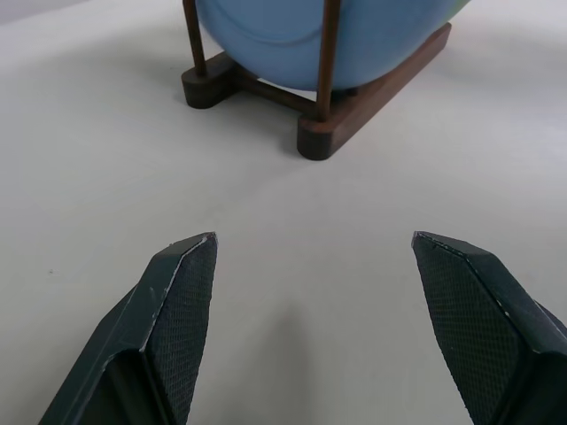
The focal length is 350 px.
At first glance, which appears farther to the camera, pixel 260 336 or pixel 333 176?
pixel 333 176

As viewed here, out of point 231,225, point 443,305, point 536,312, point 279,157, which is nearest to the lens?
point 536,312

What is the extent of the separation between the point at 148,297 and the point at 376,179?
0.495 feet

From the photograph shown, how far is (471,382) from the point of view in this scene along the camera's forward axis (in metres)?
0.073

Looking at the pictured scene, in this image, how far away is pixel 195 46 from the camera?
0.709ft

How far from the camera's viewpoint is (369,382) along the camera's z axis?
0.381 feet

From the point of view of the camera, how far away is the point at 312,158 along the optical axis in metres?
0.199

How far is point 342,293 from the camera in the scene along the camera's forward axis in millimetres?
140

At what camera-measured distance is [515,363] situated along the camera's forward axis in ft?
0.197

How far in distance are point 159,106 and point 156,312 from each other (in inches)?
8.09

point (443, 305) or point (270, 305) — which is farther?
point (270, 305)

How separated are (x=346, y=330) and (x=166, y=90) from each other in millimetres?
210

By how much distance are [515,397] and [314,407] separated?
0.066 meters

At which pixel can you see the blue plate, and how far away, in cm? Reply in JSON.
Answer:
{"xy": [309, 21], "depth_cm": 16.7}

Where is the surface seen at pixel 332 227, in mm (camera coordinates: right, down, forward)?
(23, 6, 166)

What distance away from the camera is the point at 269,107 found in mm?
238

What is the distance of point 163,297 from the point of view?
6.6 centimetres

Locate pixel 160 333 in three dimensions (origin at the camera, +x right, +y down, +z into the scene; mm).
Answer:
(-22, 21, 63)
